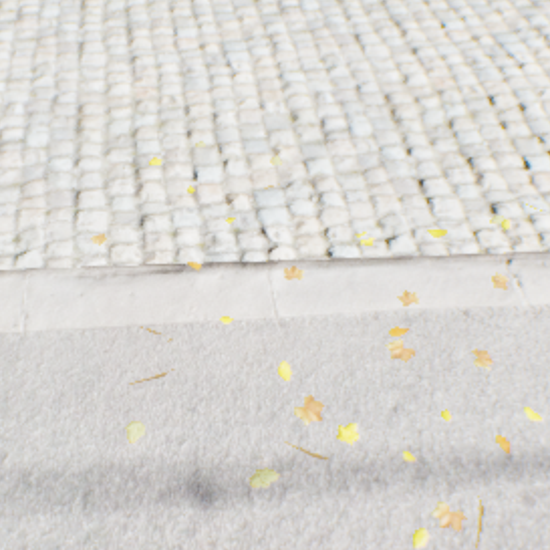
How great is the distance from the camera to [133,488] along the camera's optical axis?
8.94ft

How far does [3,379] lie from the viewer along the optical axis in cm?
296

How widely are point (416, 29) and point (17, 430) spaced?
14.3ft

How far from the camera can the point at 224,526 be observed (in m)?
2.68

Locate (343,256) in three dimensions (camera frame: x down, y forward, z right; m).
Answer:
(-0.09, 3.78, 0.36)

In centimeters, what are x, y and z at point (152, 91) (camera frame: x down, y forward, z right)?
(-127, 452, -88)

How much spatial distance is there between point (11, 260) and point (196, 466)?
1572 mm

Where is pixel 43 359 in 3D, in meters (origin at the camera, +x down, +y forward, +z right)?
(0.43, 3.07, -1.16)

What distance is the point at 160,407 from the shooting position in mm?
2999

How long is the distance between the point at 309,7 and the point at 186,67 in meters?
1.39

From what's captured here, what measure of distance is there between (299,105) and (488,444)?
8.39 ft

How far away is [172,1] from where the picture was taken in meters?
5.45

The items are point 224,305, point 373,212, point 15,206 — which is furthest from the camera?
point 373,212

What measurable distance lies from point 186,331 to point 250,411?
555 mm

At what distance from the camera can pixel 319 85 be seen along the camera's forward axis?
15.7 ft

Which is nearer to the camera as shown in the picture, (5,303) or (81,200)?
(5,303)

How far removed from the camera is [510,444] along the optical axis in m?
3.15

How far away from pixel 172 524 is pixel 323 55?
12.1 ft

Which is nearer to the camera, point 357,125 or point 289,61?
point 357,125

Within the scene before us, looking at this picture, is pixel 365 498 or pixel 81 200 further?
pixel 81 200

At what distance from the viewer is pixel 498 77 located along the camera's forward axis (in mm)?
5075

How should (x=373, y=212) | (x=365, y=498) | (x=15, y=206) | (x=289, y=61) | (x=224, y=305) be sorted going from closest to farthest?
(x=365, y=498)
(x=224, y=305)
(x=15, y=206)
(x=373, y=212)
(x=289, y=61)

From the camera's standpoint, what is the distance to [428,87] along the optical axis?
16.1 ft
